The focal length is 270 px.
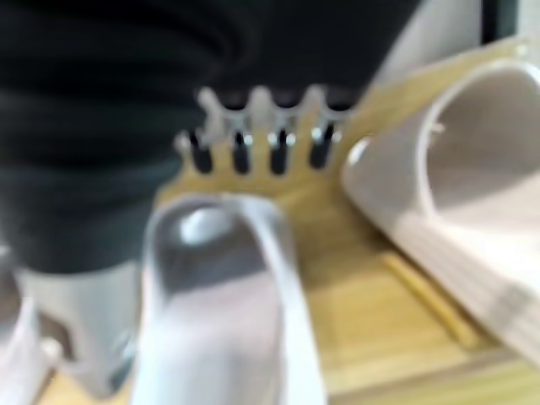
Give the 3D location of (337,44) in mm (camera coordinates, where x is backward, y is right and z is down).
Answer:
(-68, 20, -44)

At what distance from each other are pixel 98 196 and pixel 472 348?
0.188 meters

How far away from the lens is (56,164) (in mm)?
54

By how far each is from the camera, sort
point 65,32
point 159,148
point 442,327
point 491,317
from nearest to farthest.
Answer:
point 65,32
point 159,148
point 491,317
point 442,327

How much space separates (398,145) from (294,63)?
114 millimetres

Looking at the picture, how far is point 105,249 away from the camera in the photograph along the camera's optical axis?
71mm

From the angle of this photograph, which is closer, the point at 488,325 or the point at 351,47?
the point at 351,47

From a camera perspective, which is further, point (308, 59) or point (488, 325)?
point (488, 325)

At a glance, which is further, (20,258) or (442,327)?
(442,327)

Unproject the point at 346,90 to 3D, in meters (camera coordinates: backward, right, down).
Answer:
(-0.085, 0.028, -0.040)

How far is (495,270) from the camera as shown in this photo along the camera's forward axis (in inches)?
4.33

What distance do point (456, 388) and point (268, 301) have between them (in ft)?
0.478

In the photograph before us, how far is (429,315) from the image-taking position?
15.8 cm

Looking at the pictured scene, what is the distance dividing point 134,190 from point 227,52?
3.9 cm

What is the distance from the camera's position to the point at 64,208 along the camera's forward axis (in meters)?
0.060

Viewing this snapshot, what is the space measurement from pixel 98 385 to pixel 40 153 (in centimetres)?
8.8

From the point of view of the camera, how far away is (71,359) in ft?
0.287

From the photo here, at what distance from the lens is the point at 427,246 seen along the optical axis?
0.457 ft

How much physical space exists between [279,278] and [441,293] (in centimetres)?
9.3

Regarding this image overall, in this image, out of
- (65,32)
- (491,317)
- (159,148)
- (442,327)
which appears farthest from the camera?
(442,327)

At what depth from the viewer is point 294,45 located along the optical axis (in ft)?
0.217

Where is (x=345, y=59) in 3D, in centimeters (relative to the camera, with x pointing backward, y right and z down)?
(-7.4, 2.4, -4.3)

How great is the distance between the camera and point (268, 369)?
0.157 metres
